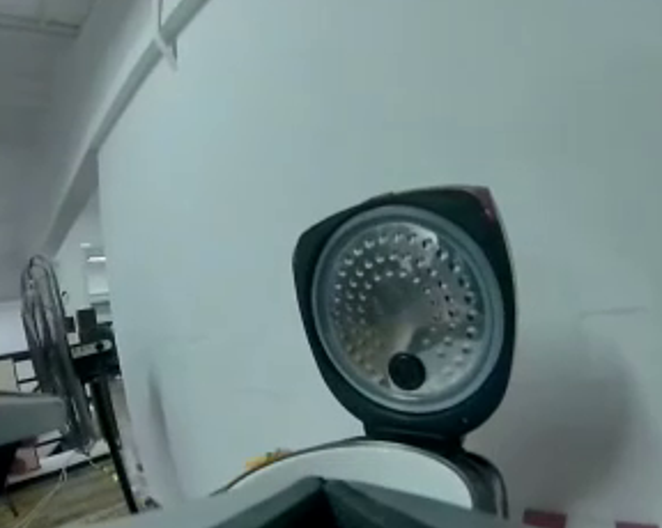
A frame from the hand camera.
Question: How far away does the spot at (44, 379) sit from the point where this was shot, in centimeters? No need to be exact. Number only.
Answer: 110

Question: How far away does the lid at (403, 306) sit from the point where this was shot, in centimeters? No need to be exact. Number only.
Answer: 37

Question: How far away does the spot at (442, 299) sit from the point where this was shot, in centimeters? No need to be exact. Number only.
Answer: 34

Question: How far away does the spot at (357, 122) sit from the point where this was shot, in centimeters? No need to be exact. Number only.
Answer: 63

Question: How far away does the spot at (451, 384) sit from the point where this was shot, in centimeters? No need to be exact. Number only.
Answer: 34

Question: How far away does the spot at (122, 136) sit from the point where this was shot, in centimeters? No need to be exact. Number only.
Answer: 146

